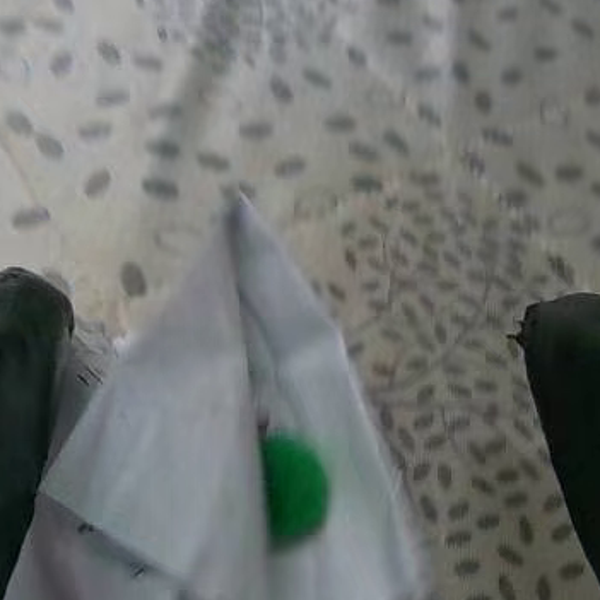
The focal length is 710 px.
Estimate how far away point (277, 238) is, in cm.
16.4
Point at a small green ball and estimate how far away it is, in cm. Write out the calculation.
Location: (294, 476)
Edges: (291, 436), (302, 538)
Size in the image = √((302 - 291)² + (538 - 436)²) = 103 px
Actual size ≈ 1.9 cm
Distance = focal length · actual size / size in the image = 710 · 1.9 / 103 = 13.1 cm
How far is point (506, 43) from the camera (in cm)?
20.9
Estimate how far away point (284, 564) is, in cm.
12.9
